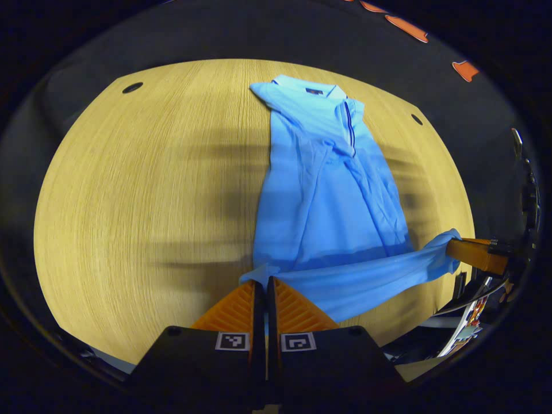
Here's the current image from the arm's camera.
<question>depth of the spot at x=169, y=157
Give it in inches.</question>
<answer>8.8in</answer>
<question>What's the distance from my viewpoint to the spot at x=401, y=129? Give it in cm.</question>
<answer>37.1cm</answer>
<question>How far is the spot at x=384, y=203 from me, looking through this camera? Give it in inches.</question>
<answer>9.9in</answer>
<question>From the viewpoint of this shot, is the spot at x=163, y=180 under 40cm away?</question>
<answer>yes</answer>
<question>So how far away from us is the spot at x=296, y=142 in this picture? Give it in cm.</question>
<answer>26.1cm</answer>
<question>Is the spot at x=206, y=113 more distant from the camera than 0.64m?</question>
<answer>no</answer>
